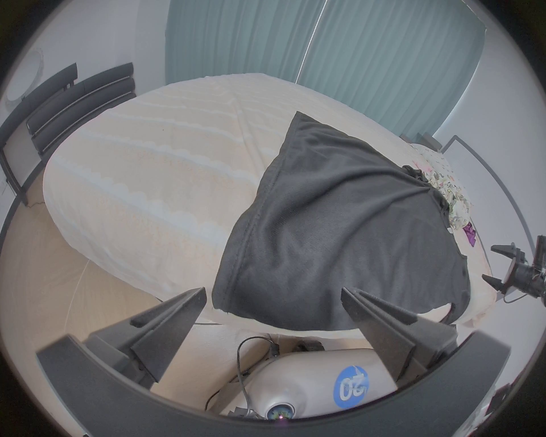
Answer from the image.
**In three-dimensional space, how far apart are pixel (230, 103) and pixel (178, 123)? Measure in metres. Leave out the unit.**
0.153

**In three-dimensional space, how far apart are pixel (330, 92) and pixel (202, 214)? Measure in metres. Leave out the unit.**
1.747

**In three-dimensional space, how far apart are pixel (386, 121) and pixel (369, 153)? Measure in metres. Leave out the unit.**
1.606

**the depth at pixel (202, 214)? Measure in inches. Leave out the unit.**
4.7

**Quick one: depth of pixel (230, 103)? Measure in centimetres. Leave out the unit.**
27.8

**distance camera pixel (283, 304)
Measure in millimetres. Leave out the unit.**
98

